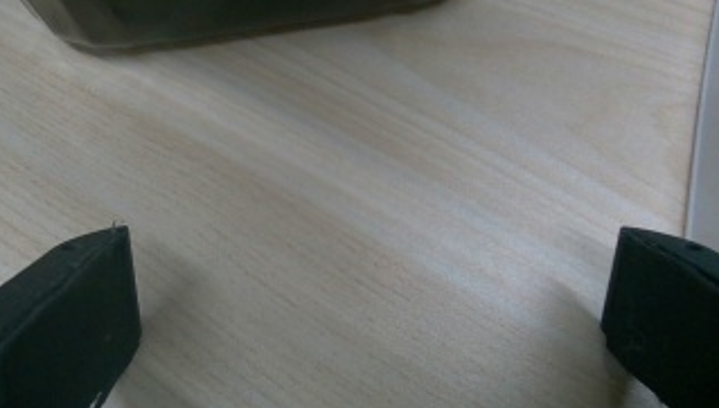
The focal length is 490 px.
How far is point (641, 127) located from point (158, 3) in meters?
0.12

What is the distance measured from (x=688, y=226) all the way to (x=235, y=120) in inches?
4.20

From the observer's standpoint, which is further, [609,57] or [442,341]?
[609,57]

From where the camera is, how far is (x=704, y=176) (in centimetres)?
11.9

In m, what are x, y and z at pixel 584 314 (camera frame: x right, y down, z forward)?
(0.045, 0.022, 0.102)

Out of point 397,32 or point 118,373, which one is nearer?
point 118,373

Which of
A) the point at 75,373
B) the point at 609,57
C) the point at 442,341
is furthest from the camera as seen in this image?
the point at 609,57

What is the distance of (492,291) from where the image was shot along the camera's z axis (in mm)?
103

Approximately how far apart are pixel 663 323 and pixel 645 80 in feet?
0.27

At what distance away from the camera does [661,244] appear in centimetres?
7.5

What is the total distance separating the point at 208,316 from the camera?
97 millimetres

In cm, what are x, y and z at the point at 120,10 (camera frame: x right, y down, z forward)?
(-5.6, -4.5, 11.1)

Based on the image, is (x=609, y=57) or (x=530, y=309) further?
(x=609, y=57)

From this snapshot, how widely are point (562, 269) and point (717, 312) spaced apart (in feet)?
0.14

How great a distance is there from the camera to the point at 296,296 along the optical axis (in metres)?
0.10

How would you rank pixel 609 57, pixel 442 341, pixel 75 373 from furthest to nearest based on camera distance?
pixel 609 57 → pixel 442 341 → pixel 75 373

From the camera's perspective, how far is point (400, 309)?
10.0 centimetres

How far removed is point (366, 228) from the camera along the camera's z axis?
0.11 meters

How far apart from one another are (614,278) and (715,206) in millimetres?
51

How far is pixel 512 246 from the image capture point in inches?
4.25

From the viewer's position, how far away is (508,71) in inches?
5.19

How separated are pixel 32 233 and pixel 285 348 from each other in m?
0.06

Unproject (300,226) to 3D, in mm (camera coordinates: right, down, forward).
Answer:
(-13, 5, 107)
